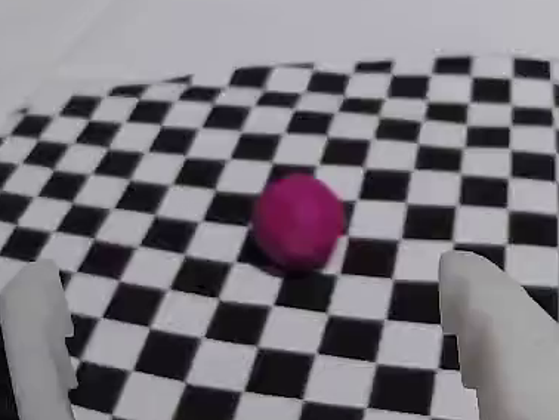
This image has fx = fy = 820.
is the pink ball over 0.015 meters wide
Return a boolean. True
